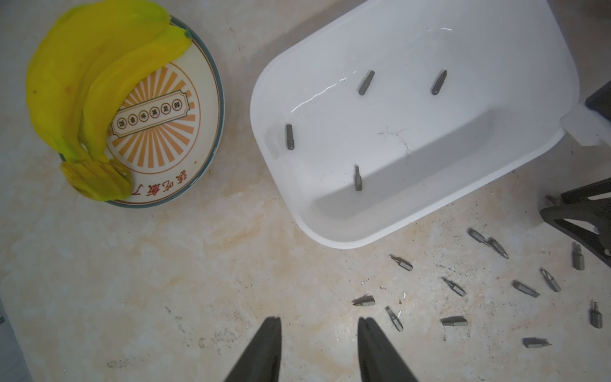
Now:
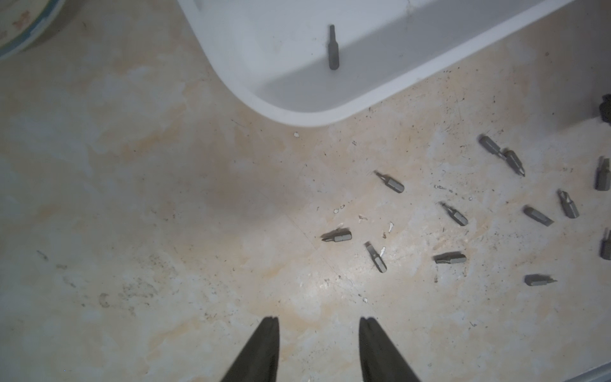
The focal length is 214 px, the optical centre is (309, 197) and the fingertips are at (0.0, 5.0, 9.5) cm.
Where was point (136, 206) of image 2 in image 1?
[228, 277]
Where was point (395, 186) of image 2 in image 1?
[405, 266]
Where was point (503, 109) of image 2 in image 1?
[485, 210]
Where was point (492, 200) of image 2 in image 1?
[485, 276]
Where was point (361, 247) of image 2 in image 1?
[382, 310]
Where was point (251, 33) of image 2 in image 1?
[306, 172]
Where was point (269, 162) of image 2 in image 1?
[315, 249]
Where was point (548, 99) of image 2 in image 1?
[519, 201]
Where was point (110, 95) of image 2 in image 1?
[220, 209]
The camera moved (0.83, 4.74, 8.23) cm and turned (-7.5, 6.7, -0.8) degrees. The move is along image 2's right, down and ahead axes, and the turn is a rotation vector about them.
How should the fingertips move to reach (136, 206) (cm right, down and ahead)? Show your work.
Match in image 1: (228, 277)
Lens distortion: small
Without the rotation = (228, 277) rotated by (7.5, -6.7, 0.8) degrees = (201, 248)
Disparity in x = 201 - 136 = 65 px
Pixels from centre = 201 - 309 = -108 px
Depth = (focal length * move right - pixels from centre * move ahead) / disparity = (214 * 0.83 - (-108) * 8.23) / 65 = (177.62 - (-888.84)) / 65 = 1066.46 / 65 = 16.4 cm
Right of the camera: about -13.4 cm
Down from the camera: about 0.6 cm
Offset = (right, down, depth) - fingertips = (-13.4, 0.6, 16.4) - (0.0, 5.0, 9.5) = (-13.4, -4.4, 6.9) cm
Between the fingers? no
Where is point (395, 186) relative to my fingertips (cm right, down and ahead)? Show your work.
Match in image 1: (405, 266)
Lens distortion: small, but non-square pixels can throw off triangulation
Estimated depth: about 16.5 cm
Right of the camera = (x - centre x) * depth / focal length = (395 - 309) * 16.5 / 214 = 6.6 cm
Down from the camera = (y - centre y) * depth / focal length = (186 - 197) * 16.5 / 214 = -0.8 cm
Offset = (right, down, depth) - fingertips = (6.6, -0.8, 16.5) - (0.0, 5.0, 9.5) = (6.6, -5.8, 7.0) cm
Between the fingers? no
